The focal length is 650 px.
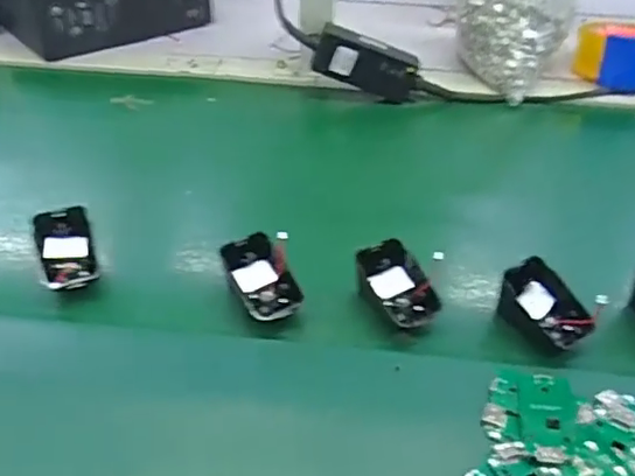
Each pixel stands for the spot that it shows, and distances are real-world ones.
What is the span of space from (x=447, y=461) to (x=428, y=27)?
666 millimetres

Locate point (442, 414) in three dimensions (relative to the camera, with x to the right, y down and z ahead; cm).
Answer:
(8.1, 11.4, 42.0)

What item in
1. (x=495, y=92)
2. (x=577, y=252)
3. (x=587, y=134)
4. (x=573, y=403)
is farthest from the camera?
(x=577, y=252)

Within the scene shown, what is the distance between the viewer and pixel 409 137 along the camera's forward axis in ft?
2.711

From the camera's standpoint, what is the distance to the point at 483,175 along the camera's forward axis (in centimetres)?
88.5

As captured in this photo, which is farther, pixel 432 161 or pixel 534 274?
pixel 432 161

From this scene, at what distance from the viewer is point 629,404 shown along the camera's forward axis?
423mm

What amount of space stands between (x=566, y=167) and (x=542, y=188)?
0.140 feet

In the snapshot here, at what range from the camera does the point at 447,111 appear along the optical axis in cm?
81.5

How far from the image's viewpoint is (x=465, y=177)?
877mm

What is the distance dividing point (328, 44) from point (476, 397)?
437 mm

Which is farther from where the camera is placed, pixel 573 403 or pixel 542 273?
pixel 542 273

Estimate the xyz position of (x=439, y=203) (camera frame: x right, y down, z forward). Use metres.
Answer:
(0.166, -0.047, 0.888)

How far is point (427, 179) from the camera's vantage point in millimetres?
864

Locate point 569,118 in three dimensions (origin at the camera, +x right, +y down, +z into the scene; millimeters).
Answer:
(324, -154, 838)

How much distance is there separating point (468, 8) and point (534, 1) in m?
0.074

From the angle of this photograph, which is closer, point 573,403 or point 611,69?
point 573,403

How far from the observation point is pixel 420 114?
0.809 meters

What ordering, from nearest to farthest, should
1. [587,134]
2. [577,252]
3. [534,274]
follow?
1. [534,274]
2. [587,134]
3. [577,252]

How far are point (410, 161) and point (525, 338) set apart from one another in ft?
1.361

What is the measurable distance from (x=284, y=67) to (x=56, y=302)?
1.379 feet

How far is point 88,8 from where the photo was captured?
2.620 feet

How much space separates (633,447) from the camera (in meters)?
0.395
